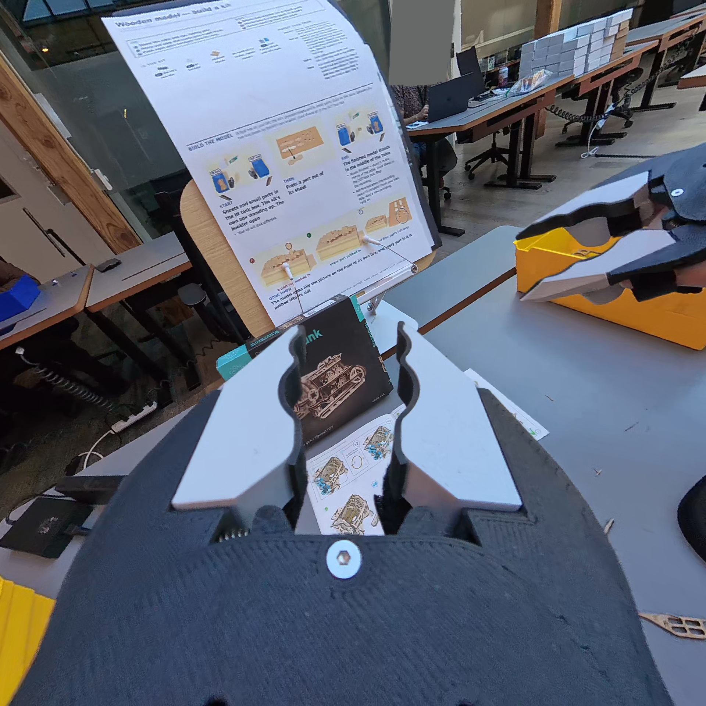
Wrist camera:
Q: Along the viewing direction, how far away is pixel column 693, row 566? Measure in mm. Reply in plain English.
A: In camera coordinates, pixel column 693, row 566 has a depth of 259 mm.
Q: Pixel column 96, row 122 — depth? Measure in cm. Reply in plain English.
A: From the viewpoint of this photo, pixel column 96, row 122 is 280.8 cm away.
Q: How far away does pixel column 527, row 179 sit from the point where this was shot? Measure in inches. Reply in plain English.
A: Pixel column 527, row 179 lies at roughly 114.3 in from the camera.
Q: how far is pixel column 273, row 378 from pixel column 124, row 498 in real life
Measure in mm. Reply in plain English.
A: The vector from pixel column 124, row 498 to pixel column 273, row 378 has a length of 47 mm.
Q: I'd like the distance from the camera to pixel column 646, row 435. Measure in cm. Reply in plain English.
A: Pixel column 646, row 435 lies at roughly 34.3 cm from the camera.
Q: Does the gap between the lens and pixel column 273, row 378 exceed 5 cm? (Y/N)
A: Y
